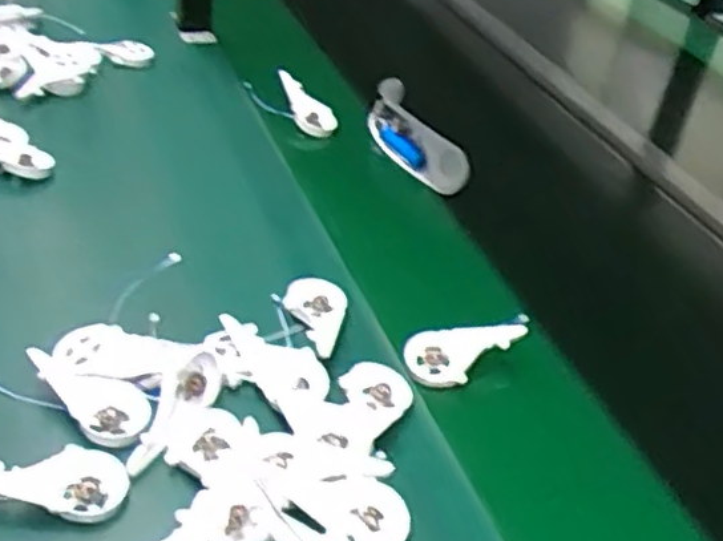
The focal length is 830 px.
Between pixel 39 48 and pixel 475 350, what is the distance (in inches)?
27.06

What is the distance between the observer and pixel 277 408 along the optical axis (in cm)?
57.5

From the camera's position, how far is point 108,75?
0.99 m

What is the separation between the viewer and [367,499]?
51.7 cm

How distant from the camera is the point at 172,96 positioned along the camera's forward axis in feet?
3.12

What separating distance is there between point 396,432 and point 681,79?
1.10m

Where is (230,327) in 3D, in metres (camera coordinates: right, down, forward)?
(-0.099, 0.043, 0.626)

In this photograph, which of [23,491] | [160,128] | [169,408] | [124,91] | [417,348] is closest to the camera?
[23,491]

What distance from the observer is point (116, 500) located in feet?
1.69

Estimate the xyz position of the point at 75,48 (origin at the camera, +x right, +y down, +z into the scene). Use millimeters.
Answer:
(-360, -279, 1027)

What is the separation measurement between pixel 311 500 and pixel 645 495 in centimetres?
23.0

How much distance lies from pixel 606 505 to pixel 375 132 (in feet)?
1.62

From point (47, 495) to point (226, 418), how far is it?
120 mm

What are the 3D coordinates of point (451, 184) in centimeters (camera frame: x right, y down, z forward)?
(9.5, -9.1, 87.6)

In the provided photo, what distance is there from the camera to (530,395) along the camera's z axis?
2.044 feet

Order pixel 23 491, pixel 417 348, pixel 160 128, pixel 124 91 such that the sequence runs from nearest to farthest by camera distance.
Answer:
pixel 23 491
pixel 417 348
pixel 160 128
pixel 124 91

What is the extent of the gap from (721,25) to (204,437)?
122.5cm

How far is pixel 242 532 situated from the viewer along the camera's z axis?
494mm

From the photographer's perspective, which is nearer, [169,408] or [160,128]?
[169,408]

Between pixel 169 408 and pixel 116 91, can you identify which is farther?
pixel 116 91

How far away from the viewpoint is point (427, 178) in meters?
0.89

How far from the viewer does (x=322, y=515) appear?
1.670ft

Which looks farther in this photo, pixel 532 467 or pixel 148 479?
pixel 532 467
